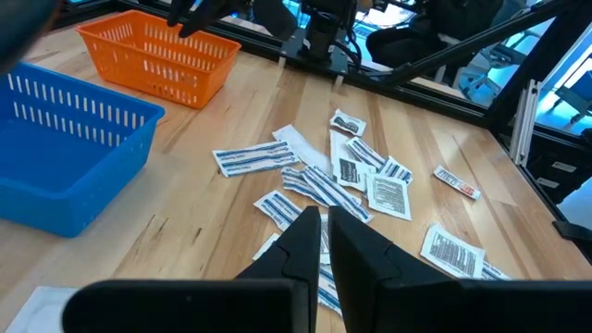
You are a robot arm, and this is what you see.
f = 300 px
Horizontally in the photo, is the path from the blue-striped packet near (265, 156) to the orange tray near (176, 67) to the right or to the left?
left
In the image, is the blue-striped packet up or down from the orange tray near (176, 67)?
down
